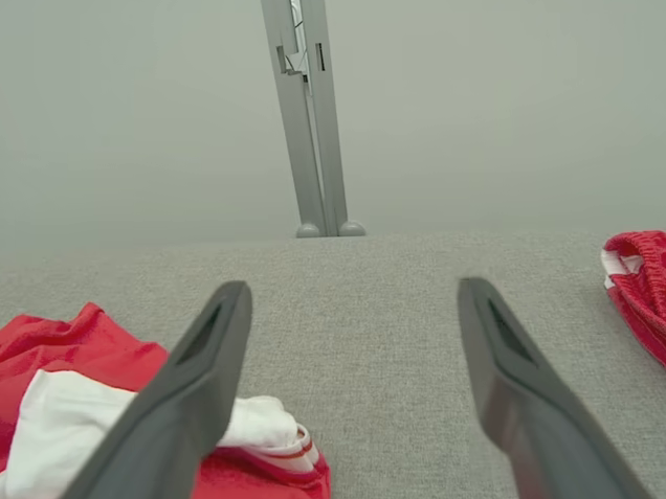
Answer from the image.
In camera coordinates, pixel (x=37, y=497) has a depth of 215 millimeters.
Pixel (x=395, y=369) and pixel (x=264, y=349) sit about 89 millimeters from each other.
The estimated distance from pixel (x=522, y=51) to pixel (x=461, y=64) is 74 millimeters.
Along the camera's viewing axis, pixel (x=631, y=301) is 302 millimeters out.
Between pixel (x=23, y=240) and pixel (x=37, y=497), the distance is 822 millimeters.
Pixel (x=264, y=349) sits 344 millimeters from the camera.
